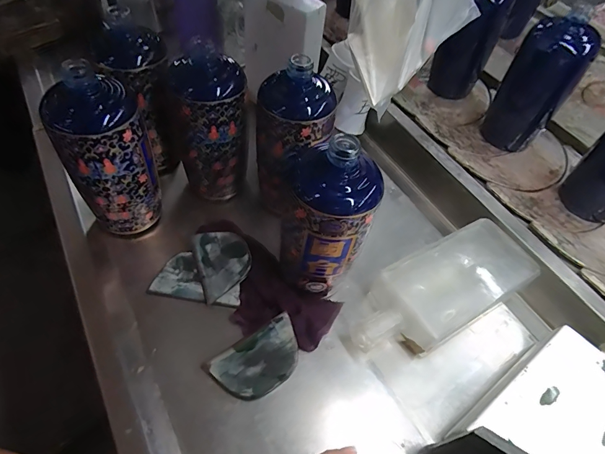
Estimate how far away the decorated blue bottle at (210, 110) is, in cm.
43.8
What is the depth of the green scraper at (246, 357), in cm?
36.2
